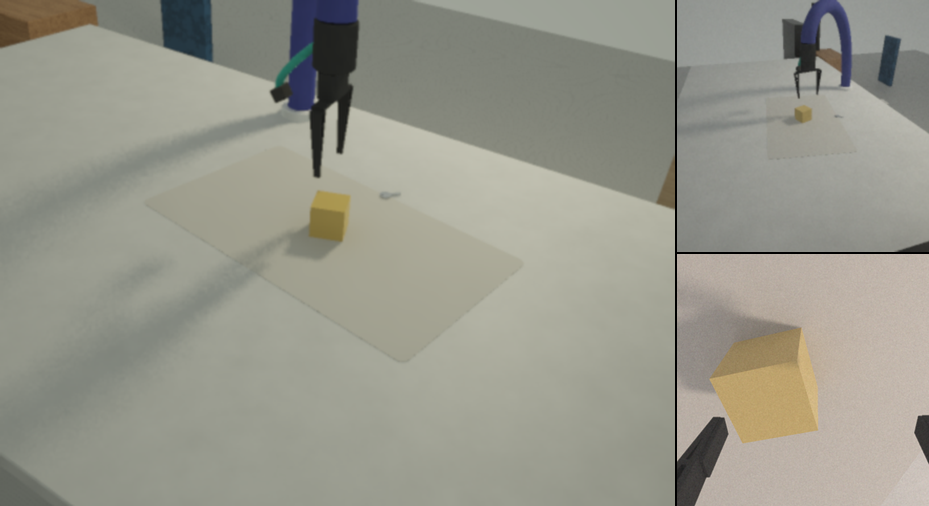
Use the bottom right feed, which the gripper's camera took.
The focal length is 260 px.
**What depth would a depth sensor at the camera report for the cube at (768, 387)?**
~0.173 meters

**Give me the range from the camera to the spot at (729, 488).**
~0.325 meters

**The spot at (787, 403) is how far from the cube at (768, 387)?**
~0.018 meters

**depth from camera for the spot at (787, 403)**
~0.179 meters

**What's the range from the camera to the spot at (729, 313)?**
~0.209 meters

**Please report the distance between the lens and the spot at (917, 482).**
~0.308 meters

